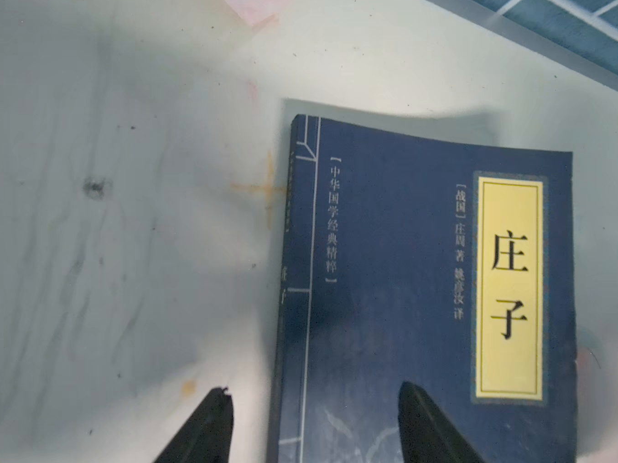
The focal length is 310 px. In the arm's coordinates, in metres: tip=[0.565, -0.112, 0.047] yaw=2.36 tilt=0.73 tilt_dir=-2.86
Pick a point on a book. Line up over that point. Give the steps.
Book: at (426, 284)
Spot straight below the gripper: (293, 369)
Gap right in the image: about 0.057 m
Gap up in the image: about 0.028 m
Image right, in the arm's axes = (cos(yaw), sin(yaw)) = (cos(2.36), sin(2.36)) = (-0.710, 0.704)
Image up, in the arm's axes = (-sin(yaw), cos(yaw)) = (-0.704, -0.710)
Move = gap right * image right + gap up * image up = 0.057 * (-0.710, 0.704) + 0.028 * (-0.704, -0.710) = (-0.060, 0.020) m
Target = tip + move = (0.565, -0.112) + (-0.060, 0.020) = (0.505, -0.092) m
Length of the move = sqrt((-0.060)^2 + 0.020^2) = 0.063 m
Lined up already (within 0.02 m)? 0.063 >= 0.02, so no
